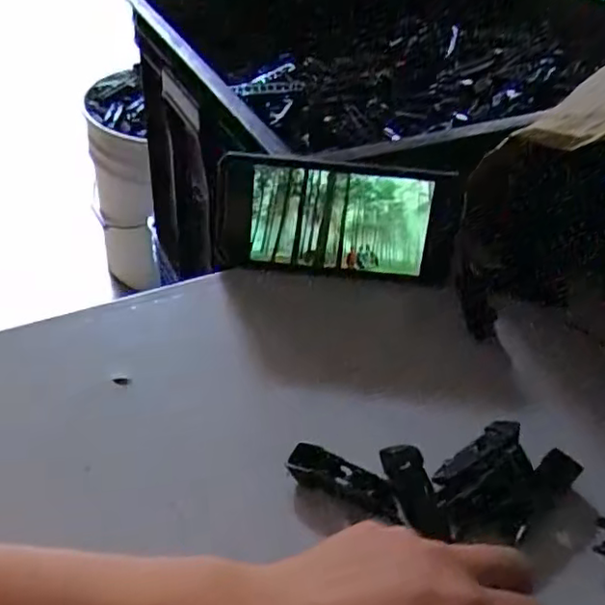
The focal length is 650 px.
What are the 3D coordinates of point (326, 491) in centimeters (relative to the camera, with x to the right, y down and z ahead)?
(1.3, 10.0, 34.2)

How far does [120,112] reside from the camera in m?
1.084

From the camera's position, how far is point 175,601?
0.782 feet

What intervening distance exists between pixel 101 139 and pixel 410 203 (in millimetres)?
775

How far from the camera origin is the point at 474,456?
346 mm

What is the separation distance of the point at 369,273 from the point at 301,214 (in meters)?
0.067

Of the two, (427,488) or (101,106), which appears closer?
(427,488)

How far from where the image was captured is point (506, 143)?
0.438 meters

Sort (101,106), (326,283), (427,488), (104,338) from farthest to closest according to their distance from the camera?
(101,106)
(326,283)
(104,338)
(427,488)

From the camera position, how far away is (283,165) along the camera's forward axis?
44.2 cm

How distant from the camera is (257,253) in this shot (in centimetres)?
47.1

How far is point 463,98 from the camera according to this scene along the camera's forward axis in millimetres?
706

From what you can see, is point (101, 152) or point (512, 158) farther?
point (101, 152)

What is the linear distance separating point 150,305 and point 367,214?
162 mm

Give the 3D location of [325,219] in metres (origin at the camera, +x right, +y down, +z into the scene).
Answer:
(0.016, -0.059, 0.455)

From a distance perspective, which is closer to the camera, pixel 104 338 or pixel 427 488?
pixel 427 488

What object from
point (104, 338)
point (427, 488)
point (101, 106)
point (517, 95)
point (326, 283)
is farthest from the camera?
point (101, 106)

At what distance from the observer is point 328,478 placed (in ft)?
1.125

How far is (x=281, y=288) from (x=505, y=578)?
0.834 feet

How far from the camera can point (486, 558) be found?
0.835 feet

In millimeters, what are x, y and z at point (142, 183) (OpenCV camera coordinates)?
(-281, -209, 1133)

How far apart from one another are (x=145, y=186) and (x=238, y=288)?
0.746 metres

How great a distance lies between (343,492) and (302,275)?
174mm
